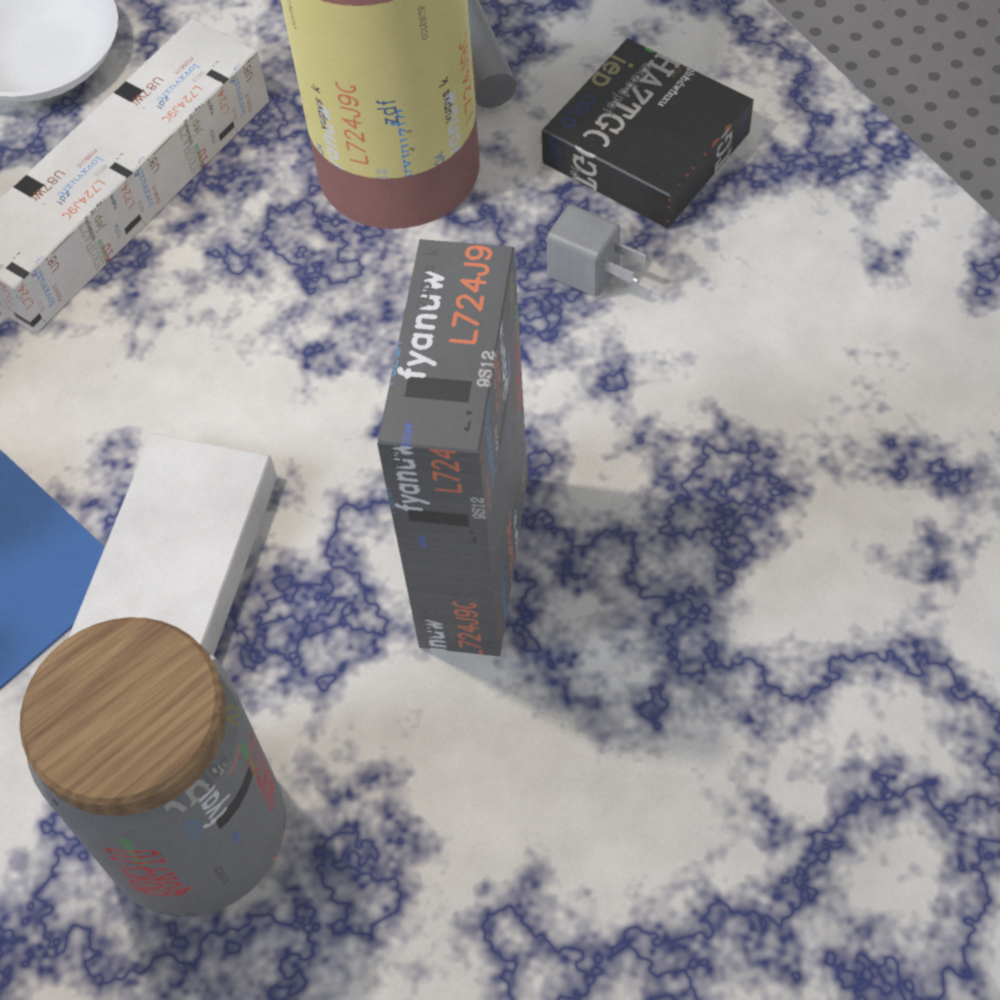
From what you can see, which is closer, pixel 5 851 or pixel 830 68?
pixel 5 851

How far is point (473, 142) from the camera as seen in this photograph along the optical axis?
0.86 meters

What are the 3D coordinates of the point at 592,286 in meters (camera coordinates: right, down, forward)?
(0.047, -0.108, 0.829)

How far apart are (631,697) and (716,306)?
0.22m

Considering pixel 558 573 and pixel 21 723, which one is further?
pixel 558 573

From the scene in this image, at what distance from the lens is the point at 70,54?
36.81 inches

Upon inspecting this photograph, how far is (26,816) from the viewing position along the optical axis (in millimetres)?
713

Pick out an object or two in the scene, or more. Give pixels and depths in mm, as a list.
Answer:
- plug (588,251): 810 mm

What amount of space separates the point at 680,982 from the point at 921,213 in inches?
16.55

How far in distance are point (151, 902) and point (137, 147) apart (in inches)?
15.51

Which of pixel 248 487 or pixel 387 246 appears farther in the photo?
pixel 387 246

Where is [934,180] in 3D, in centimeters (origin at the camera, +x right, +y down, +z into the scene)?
(22.9, -16.9, 86.7)

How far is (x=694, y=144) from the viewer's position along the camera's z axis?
0.85 m

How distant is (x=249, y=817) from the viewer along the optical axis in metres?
0.64

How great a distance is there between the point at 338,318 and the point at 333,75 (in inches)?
4.93

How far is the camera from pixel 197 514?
76.0 cm

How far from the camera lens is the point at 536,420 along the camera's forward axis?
803 mm

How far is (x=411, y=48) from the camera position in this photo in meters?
0.76
